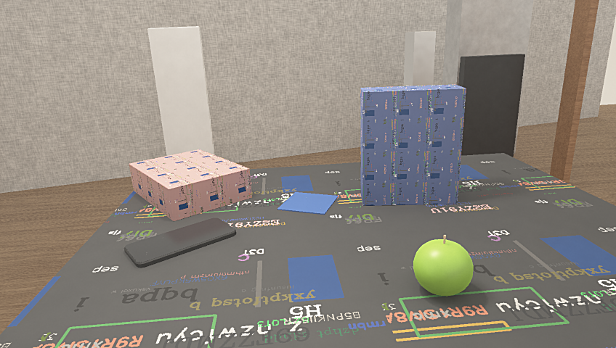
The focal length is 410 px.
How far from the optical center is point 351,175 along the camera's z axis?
2.949 ft

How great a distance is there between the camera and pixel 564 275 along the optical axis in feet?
1.644

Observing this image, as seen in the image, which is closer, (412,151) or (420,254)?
(420,254)

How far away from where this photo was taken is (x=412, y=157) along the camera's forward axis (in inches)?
27.61

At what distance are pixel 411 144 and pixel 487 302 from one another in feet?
1.009

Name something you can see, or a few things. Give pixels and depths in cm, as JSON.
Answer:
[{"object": "phone", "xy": [178, 241], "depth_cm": 61.1}, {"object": "tile", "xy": [309, 203], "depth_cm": 75.1}, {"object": "box", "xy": [411, 144], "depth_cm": 69.4}]

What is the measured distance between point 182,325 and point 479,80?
2698 mm

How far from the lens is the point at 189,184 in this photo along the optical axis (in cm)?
70.5

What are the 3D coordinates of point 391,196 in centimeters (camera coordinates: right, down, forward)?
(14.8, 3.9, 72.5)

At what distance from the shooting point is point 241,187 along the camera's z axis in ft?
2.539

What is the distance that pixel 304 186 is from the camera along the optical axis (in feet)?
2.770

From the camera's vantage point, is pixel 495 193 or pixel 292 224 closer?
pixel 292 224

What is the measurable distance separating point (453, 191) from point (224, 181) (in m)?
0.406

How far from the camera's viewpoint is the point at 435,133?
2.252 feet

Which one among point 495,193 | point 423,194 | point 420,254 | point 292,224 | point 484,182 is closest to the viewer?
point 420,254

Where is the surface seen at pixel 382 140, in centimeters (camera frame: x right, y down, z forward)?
(12.6, -5.7, 69.5)

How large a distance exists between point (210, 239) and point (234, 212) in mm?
122

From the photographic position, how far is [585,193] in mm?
746
